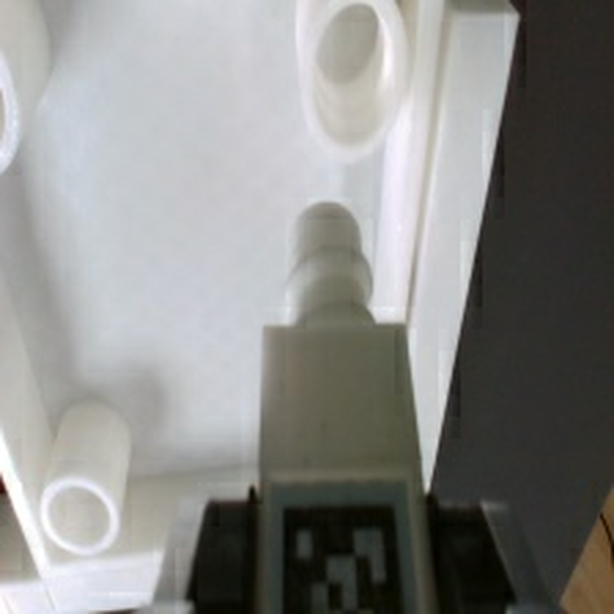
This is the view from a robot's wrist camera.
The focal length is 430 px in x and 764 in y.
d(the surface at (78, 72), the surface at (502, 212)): 17 centimetres
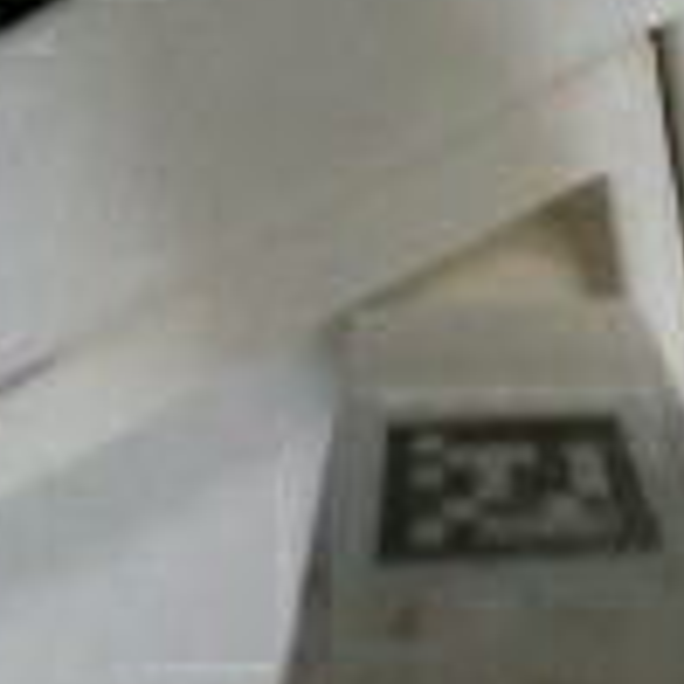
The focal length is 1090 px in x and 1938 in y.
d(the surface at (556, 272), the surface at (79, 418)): 5 centimetres
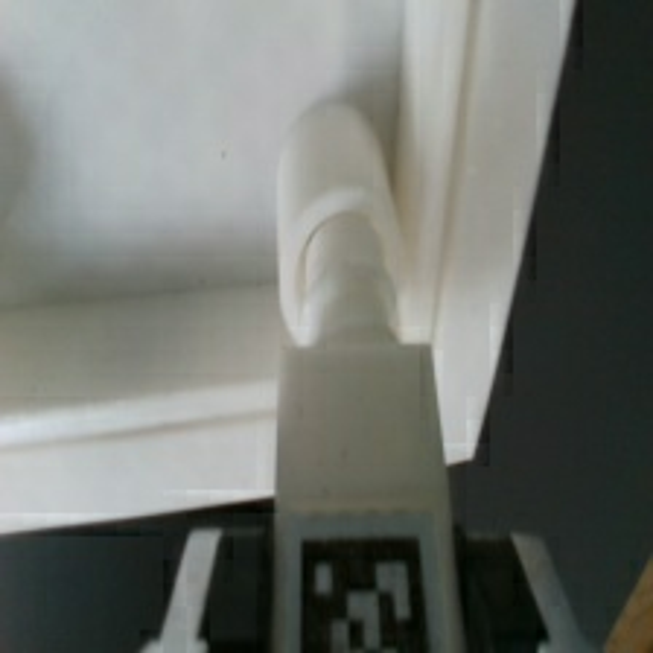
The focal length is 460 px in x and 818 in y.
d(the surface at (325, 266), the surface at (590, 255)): 12 centimetres
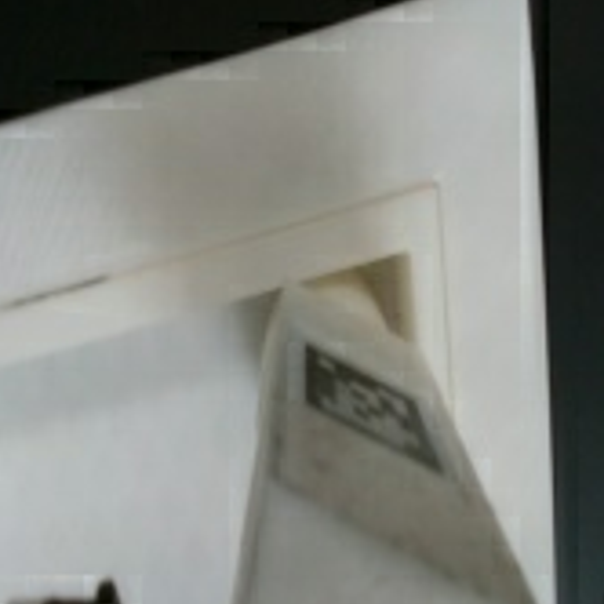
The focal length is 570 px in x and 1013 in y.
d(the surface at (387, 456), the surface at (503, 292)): 6 centimetres
